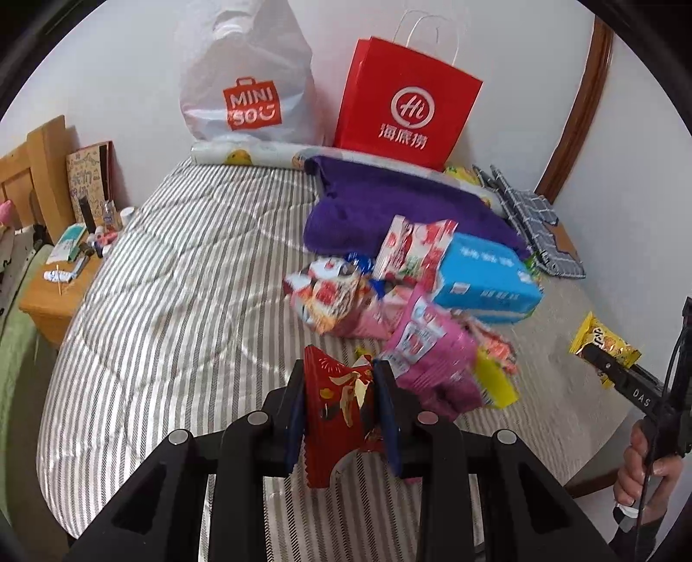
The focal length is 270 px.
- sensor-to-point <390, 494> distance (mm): 139
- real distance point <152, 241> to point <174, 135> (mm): 423
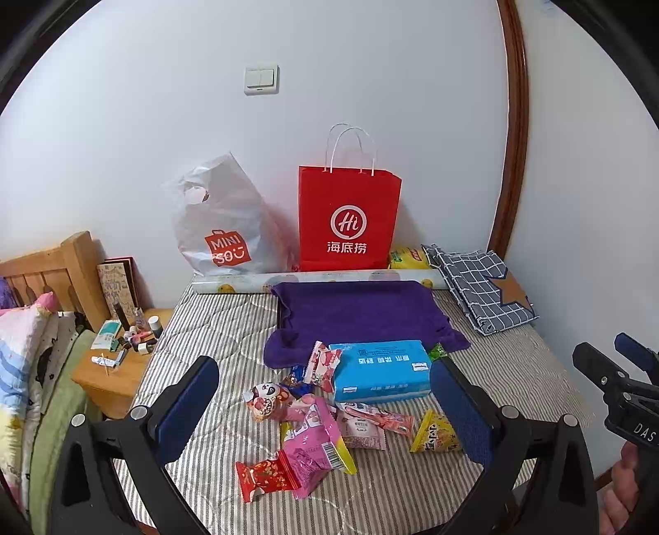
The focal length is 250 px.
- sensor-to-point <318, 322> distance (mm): 501
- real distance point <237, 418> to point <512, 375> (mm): 507
